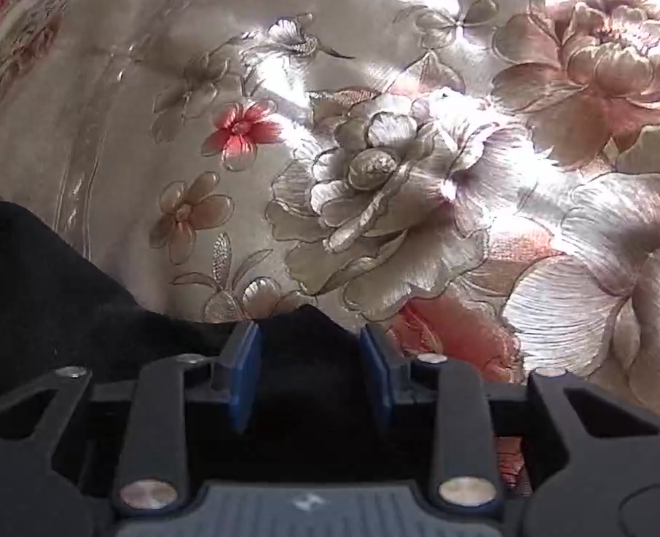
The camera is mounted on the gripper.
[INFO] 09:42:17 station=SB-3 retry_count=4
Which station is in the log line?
The station in the log line is SB-3.
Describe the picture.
A gripper with its jaws open is at the bottom of the view, in front of a dark piece of fabric lying on a shiny, flower-patterned surface.
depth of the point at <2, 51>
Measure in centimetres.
49.1
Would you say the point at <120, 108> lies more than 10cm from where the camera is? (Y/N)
Y
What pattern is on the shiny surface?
It has a floral pattern with large and small flowers in beige and reddish tones.
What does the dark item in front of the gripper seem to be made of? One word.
Fabric
